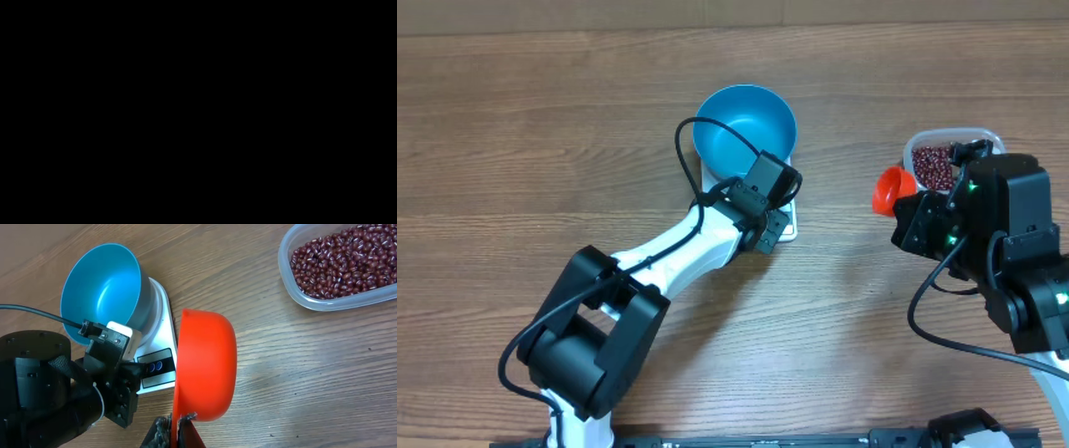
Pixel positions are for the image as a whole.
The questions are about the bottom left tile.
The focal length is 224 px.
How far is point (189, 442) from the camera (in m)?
0.07
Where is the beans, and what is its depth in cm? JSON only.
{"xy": [345, 261], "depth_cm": 25.9}
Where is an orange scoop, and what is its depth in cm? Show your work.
Location: (204, 364)
Opposite edges: (175, 390), (233, 395)
Span in pixels = sqrt((233 - 175)^2 + (395 - 390)^2) = 58 px
Actual span: about 2.7 cm
Depth = focal length * actual span / span in pixels = 224 * 2.7 / 58 = 10.4 cm
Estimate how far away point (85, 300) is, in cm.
40.9
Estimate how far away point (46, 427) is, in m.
0.21
